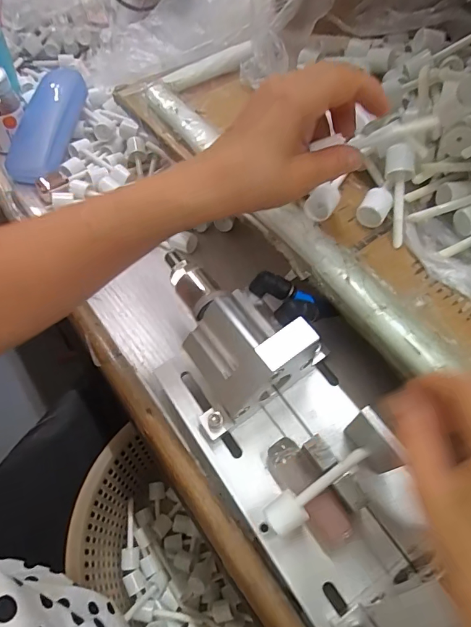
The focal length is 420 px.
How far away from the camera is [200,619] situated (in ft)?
1.511

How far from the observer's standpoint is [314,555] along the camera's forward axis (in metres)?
0.266

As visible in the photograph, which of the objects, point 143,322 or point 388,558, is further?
point 143,322

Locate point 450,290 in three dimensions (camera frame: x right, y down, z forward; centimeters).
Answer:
(14.6, -1.6, 28.2)

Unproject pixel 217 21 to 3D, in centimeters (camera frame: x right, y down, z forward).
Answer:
(-2.0, -33.2, 47.2)

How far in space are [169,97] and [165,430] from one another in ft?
0.964

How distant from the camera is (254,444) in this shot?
297 millimetres

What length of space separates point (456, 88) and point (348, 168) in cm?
10.2

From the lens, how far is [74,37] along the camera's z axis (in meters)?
0.599

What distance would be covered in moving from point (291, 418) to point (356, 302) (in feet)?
0.334

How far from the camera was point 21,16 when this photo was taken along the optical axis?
57.3cm

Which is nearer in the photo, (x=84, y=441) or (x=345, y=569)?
(x=345, y=569)

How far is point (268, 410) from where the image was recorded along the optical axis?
31.2cm

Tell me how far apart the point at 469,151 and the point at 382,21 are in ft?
0.628

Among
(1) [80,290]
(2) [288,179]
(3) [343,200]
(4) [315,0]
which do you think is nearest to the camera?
(2) [288,179]

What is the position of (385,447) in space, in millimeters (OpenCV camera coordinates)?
(100, 89, 277)

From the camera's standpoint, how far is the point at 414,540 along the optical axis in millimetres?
266

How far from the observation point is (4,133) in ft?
1.559

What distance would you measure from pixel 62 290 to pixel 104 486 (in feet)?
0.999

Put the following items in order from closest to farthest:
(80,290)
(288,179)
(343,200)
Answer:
(288,179) < (80,290) < (343,200)

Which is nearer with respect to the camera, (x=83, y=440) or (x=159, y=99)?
(x=159, y=99)

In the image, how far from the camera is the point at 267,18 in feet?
1.254

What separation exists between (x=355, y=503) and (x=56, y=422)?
358 mm
